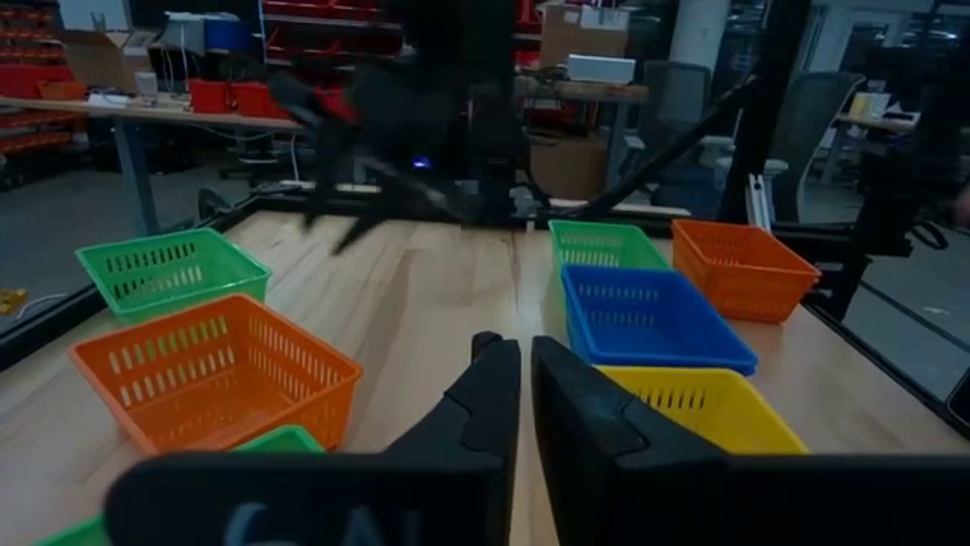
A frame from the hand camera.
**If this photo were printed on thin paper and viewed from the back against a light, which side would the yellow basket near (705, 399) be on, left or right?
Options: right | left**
left

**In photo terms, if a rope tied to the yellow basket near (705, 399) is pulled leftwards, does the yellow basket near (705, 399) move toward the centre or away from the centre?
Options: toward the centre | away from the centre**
toward the centre

